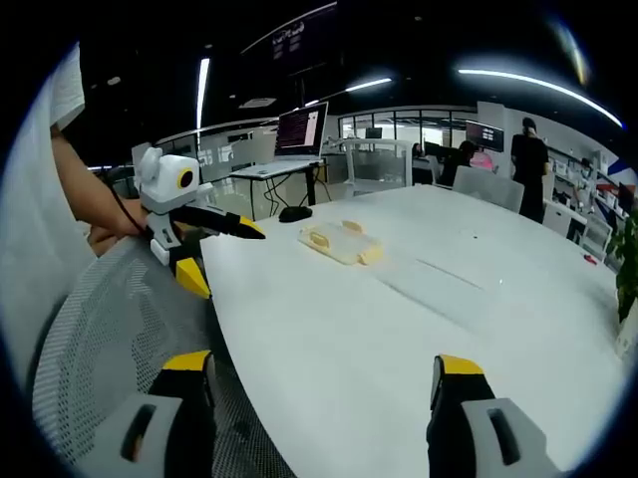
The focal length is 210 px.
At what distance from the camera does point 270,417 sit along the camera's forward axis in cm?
15.1

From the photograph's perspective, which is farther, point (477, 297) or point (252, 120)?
point (252, 120)

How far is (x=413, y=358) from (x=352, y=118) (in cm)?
610.0

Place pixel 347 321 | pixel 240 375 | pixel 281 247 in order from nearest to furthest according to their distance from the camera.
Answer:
1. pixel 240 375
2. pixel 347 321
3. pixel 281 247

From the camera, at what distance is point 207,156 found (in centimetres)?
446.4

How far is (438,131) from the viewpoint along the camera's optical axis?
3.551m

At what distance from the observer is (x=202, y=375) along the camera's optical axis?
72 millimetres

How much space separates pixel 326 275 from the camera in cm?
35.5

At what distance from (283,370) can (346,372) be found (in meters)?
0.067

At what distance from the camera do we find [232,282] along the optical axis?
353 mm

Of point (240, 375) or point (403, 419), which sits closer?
point (403, 419)

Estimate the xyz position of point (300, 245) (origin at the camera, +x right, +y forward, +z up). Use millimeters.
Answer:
(-42, 463, 20)

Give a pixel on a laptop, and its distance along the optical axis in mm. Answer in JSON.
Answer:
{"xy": [302, 132], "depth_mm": 755}

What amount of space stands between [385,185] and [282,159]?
750 mm

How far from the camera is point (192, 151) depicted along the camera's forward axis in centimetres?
434.0

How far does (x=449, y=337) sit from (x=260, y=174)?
64.1 cm

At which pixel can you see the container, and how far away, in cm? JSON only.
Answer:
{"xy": [341, 242], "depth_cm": 44.0}

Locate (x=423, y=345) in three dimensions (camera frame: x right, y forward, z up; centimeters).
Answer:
(12.3, 21.2, -10.8)

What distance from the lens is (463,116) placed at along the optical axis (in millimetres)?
2912
